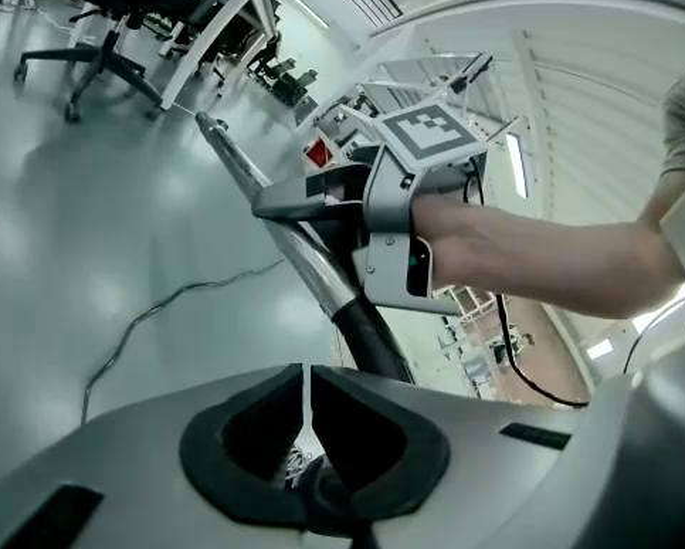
farther from camera: the spot at (156, 240) or the spot at (339, 168)?
Options: the spot at (156, 240) | the spot at (339, 168)
the spot at (156, 240)
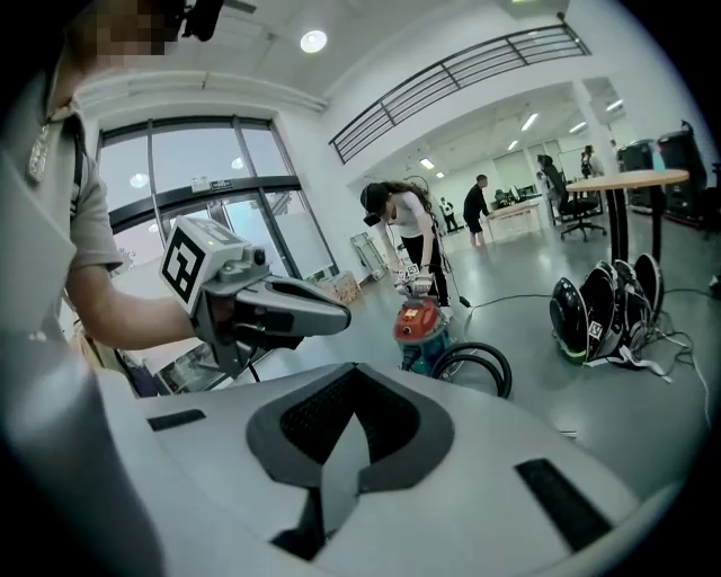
farther from camera: the red vacuum cleaner at pixel (419, 326) or the spot at (353, 228)?
Options: the red vacuum cleaner at pixel (419, 326) | the spot at (353, 228)
the spot at (353, 228)
